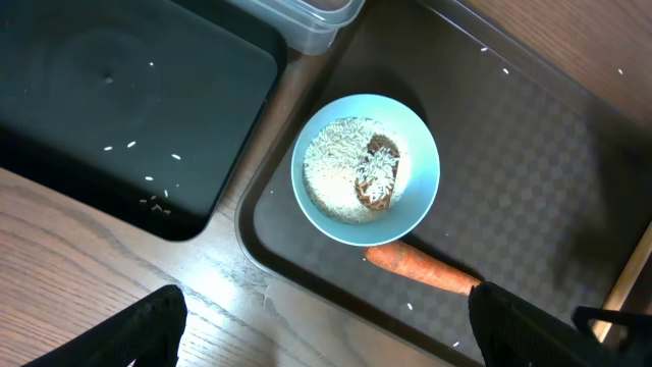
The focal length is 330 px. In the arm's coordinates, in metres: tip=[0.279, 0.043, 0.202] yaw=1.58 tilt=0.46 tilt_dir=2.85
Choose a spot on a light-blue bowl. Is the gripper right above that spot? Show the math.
Light-blue bowl: at (370, 106)
Going straight down, the gripper lands at: (294, 216)
Offset right in the image: about 0.063 m
Offset up in the image: about 0.097 m
Image right, in the arm's axes = (cos(yaw), sin(yaw)) = (cos(1.58), sin(1.58)) = (-0.009, 1.000)
Image up, in the arm's axes = (-sin(yaw), cos(yaw)) = (-1.000, -0.009)
Move = offset right * image right + offset up * image up = 0.063 * (-0.009, 1.000) + 0.097 * (-1.000, -0.009) = (-0.098, 0.062) m
New position = tip + move = (0.279, 0.043) + (-0.098, 0.062) = (0.181, 0.105) m
Distance to move = sqrt((-0.098)^2 + 0.062^2) = 0.116 m
Lined up (within 0.02 m)? 0.116 >= 0.02, so no
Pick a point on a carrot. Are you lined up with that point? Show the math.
Carrot: at (394, 256)
Going straight down, the gripper lands at: (294, 216)
Offset right in the image: about 0.085 m
Offset up in the image: about -0.032 m
Image right, in the arm's axes = (cos(yaw), sin(yaw)) = (cos(1.58), sin(1.58)) = (-0.009, 1.000)
Image up, in the arm's axes = (-sin(yaw), cos(yaw)) = (-1.000, -0.009)
Move = offset right * image right + offset up * image up = 0.085 * (-0.009, 1.000) + (-0.032) * (-1.000, -0.009) = (0.031, 0.085) m
New position = tip + move = (0.279, 0.043) + (0.031, 0.085) = (0.310, 0.128) m
Distance to move = sqrt(0.031^2 + 0.085^2) = 0.090 m
Lined up (within 0.02 m)? 0.090 >= 0.02, so no
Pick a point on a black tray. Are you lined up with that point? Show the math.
Black tray: at (537, 218)
Going straight down, the gripper lands at: (294, 216)
Offset right in the image: about 0.246 m
Offset up in the image: about -0.004 m
Image right, in the arm's axes = (cos(yaw), sin(yaw)) = (cos(1.58), sin(1.58)) = (-0.009, 1.000)
Image up, in the arm's axes = (-sin(yaw), cos(yaw)) = (-1.000, -0.009)
Move = offset right * image right + offset up * image up = 0.246 * (-0.009, 1.000) + (-0.004) * (-1.000, -0.009) = (0.002, 0.246) m
New position = tip + move = (0.279, 0.043) + (0.002, 0.246) = (0.281, 0.289) m
Distance to move = sqrt(0.002^2 + 0.246^2) = 0.246 m
Lined up (within 0.02 m)? 0.246 >= 0.02, so no
